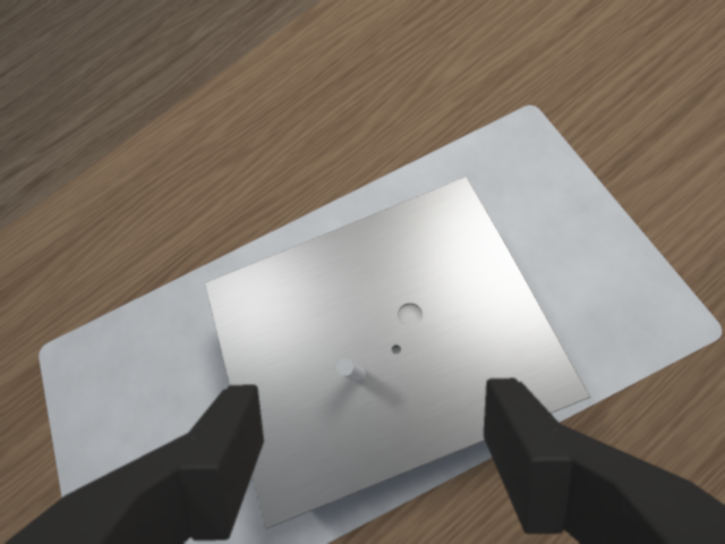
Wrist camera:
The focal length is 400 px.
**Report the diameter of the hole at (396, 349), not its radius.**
roughly 0.5 cm

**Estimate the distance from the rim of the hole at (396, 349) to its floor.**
roughly 0.6 cm

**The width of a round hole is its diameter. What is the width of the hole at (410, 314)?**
roughly 1.4 cm

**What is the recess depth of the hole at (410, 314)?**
roughly 0.3 cm

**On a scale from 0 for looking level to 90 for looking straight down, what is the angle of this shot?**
roughly 70°

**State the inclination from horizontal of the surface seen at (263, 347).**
roughly 0°

